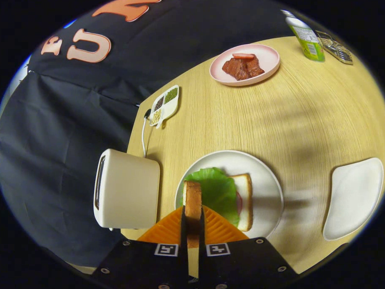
distance from the green leaf at (217,191) to the surface at (266,159) is roughly 0.100 meters
The distance between the lens and the green leaf at (217,191) is 0.207 meters.
The surface at (261,152) lies at roughly 0.210 meters from the camera.
The picture puts the cream toaster at (126,191) at a depth of 0.265 meters.
